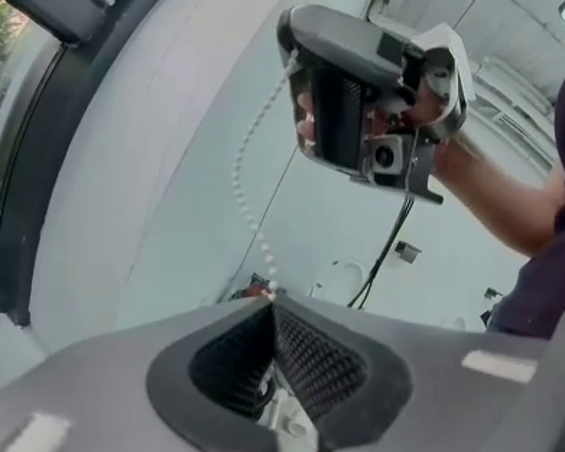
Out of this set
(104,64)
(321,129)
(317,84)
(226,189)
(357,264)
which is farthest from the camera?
(357,264)

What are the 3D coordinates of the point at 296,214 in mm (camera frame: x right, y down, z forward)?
(112, -88, 1689)

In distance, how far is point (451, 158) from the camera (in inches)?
6.52

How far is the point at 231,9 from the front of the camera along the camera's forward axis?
21.7 cm

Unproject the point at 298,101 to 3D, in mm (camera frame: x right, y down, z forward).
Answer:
(13, -91, 143)

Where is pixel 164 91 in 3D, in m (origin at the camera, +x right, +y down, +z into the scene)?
(-0.161, -0.178, 0.235)

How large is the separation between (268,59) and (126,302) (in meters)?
0.436

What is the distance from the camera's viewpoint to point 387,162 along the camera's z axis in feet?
0.498

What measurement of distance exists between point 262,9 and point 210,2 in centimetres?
9.5

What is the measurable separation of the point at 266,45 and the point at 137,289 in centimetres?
41.9

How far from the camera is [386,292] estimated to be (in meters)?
1.759

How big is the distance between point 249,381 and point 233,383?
13 mm

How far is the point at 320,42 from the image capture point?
92mm

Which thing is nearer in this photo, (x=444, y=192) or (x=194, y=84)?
(x=194, y=84)

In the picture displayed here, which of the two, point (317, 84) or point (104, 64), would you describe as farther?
point (104, 64)

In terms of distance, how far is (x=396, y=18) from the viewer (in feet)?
3.866

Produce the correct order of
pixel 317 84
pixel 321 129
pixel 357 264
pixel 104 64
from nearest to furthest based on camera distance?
pixel 317 84
pixel 321 129
pixel 104 64
pixel 357 264

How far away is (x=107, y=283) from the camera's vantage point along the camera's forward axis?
264 millimetres

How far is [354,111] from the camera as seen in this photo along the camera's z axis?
150 mm

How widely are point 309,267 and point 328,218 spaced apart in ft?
1.341

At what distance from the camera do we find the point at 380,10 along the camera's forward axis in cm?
110.7

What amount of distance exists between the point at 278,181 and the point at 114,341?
105.5cm

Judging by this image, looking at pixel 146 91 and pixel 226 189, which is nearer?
pixel 146 91
